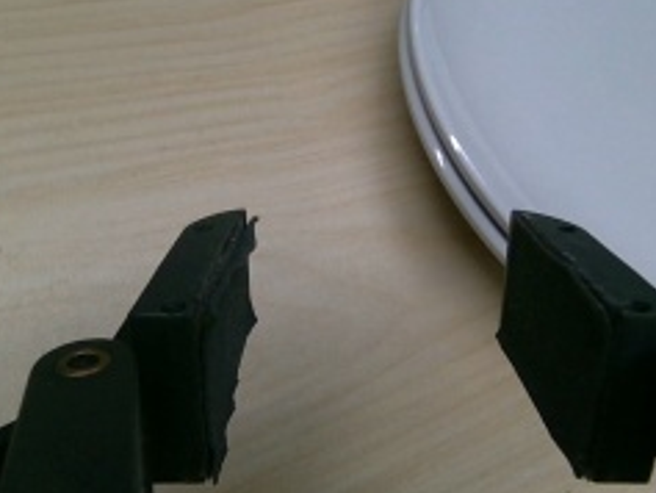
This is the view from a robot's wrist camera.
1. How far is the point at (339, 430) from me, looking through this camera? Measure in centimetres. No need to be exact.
13 centimetres
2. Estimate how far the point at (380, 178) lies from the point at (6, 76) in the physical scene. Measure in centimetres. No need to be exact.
11 centimetres
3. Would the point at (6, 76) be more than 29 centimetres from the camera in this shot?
No
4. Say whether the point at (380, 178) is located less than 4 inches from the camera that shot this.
No
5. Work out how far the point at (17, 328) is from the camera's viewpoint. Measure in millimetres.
130 millimetres
